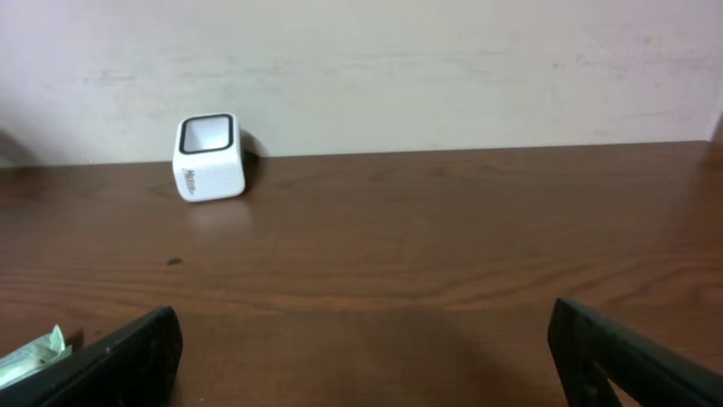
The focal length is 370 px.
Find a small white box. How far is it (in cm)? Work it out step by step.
Location: (207, 154)
Endpoints: (173, 162), (242, 152)
Span in the image = √((242 − 173)² + (162 − 152)²) = 70 px
True span ≈ 8.7 cm
Depth = focal length × true span / span in the image = 370 × 8.7 / 70 = 46.0 cm
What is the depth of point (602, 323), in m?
0.078
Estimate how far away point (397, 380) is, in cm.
26.0
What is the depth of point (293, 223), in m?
0.441
